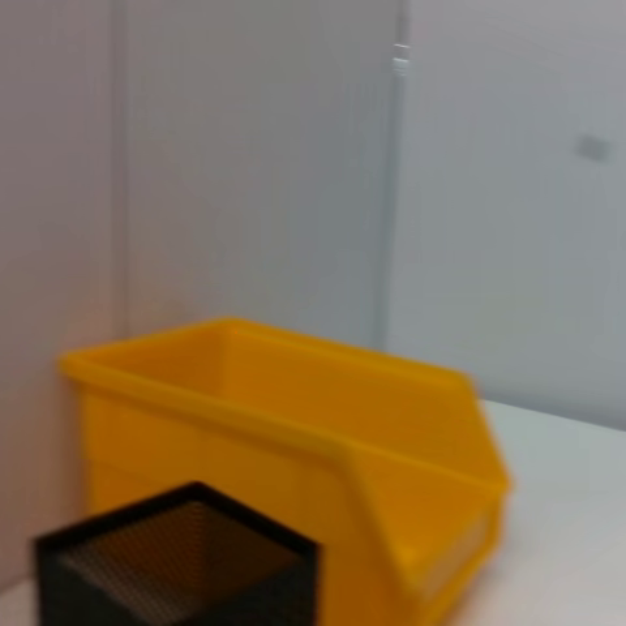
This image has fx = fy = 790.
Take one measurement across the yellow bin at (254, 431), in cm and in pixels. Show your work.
Actual span ≈ 24.3 cm
Edge pixels: (82, 424), (500, 525)
Span in the image = √((500 − 82)² + (525 − 424)²) = 430 px
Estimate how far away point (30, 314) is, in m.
0.412
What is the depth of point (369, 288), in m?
0.818
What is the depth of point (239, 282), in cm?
58.7
